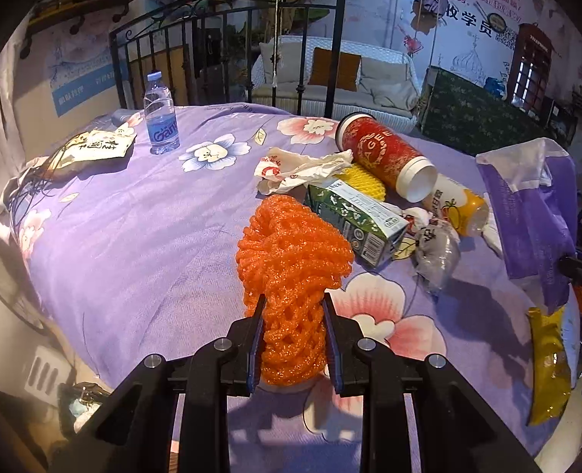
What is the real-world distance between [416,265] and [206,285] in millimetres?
221

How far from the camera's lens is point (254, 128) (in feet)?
1.525

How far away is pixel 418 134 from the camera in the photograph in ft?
5.985

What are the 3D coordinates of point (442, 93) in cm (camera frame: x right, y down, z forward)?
(132.4, -127.9, 146.4)

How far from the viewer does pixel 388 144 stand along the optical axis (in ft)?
0.909

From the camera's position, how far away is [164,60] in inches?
30.21

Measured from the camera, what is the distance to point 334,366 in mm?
71

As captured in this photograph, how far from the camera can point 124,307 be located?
17.8cm

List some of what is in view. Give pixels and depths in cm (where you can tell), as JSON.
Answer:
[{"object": "red paper cup", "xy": [383, 157], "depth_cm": 28.0}, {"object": "orange foam fruit net", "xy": [291, 260]}, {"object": "crumpled white wrapper", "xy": [295, 168]}, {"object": "yellow-labelled plastic bottle", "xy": [460, 210], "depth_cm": 23.6}, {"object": "green carton", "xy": [356, 221], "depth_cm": 21.8}, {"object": "bed", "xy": [123, 221], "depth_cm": 26.2}]

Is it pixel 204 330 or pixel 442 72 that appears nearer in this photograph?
pixel 204 330

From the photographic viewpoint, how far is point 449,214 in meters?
0.255

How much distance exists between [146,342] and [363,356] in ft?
0.591

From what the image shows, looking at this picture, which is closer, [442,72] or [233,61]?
[442,72]

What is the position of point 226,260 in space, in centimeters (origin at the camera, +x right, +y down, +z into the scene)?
(-6.3, 2.3, 22.3)

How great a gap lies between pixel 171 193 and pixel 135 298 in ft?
0.591

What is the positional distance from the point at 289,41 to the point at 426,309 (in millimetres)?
1925

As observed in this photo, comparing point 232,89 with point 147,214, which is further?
point 232,89

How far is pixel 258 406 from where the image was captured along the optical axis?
134 mm
